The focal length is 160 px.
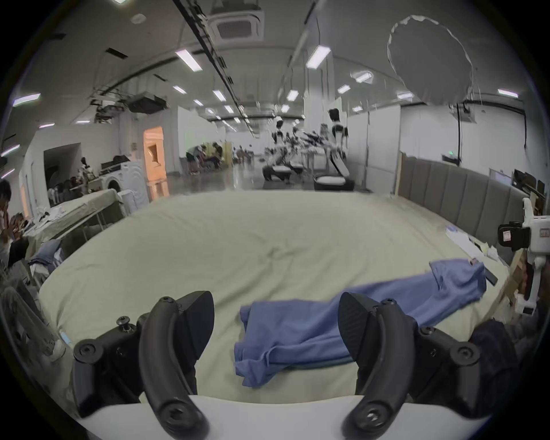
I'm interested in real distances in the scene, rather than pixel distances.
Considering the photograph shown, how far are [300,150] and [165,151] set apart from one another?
5908 mm

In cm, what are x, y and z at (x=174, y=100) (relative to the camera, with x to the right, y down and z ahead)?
(-502.0, -597.3, 558.7)

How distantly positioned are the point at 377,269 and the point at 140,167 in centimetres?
319.7

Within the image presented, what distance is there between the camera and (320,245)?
485 millimetres

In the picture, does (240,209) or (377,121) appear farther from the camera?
(377,121)

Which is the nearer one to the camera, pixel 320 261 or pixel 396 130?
pixel 320 261

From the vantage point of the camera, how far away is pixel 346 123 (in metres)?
3.722

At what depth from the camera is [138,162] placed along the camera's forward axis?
194.8cm

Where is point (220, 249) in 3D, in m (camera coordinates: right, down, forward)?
(-0.165, 0.086, 0.464)

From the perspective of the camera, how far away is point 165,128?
5393 mm

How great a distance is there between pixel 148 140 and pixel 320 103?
765.7 centimetres

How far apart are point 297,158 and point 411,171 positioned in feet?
15.779

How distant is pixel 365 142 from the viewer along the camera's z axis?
305.6 cm

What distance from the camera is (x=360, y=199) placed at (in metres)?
1.004

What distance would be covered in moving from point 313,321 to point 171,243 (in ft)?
1.626

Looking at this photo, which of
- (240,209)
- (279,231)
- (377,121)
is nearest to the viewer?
(279,231)

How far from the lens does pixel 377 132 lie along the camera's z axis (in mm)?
2560

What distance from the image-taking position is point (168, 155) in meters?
5.919

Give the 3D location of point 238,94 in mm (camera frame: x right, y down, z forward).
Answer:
(-1886, -6389, 6524)

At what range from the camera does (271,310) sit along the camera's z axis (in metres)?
0.257

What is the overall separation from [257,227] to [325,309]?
405 millimetres

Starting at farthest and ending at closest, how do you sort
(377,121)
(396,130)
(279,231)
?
1. (377,121)
2. (396,130)
3. (279,231)

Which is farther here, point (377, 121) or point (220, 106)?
point (220, 106)
